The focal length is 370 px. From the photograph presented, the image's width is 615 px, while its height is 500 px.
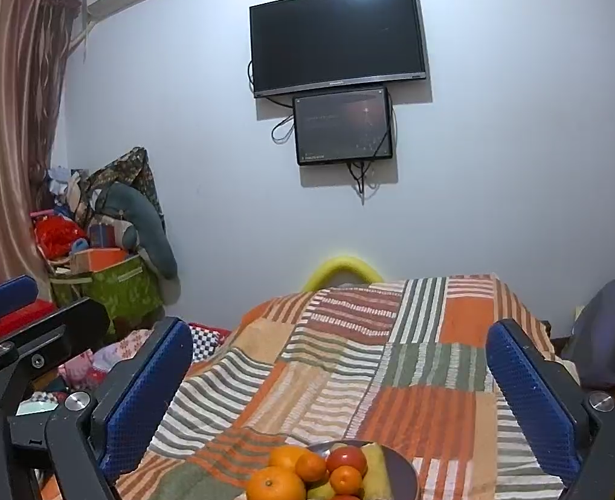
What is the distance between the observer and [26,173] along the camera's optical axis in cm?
160.3

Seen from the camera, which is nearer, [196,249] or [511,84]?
[511,84]

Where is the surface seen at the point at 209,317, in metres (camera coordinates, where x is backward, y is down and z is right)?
(-1.896, 0.357, -0.515)

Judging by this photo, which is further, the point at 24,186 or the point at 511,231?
the point at 24,186

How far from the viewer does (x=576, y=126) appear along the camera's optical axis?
1209 mm

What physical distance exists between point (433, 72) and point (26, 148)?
2079mm

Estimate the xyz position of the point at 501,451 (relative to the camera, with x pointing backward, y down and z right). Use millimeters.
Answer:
(-403, 280, 253)

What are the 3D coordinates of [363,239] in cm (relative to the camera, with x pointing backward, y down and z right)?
(-158.2, -4.3, 24.0)

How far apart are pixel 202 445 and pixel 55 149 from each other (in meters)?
2.131

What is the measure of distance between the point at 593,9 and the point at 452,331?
1.583 meters

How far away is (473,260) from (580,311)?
23.40 inches

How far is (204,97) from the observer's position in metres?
1.618

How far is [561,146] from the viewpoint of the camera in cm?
125.2

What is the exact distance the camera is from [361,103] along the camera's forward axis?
1.370 m

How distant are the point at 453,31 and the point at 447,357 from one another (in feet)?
4.275

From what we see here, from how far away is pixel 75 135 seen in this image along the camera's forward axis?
1888 mm

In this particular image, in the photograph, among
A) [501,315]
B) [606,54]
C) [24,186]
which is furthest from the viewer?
[24,186]

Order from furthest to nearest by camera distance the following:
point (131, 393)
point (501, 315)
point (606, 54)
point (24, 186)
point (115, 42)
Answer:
1. point (115, 42)
2. point (24, 186)
3. point (606, 54)
4. point (501, 315)
5. point (131, 393)

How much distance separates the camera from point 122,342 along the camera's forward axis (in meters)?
1.203

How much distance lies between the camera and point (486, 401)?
0.513 m

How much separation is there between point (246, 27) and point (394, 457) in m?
1.712

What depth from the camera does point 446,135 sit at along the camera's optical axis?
1.384 metres

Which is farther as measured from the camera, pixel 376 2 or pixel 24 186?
pixel 24 186
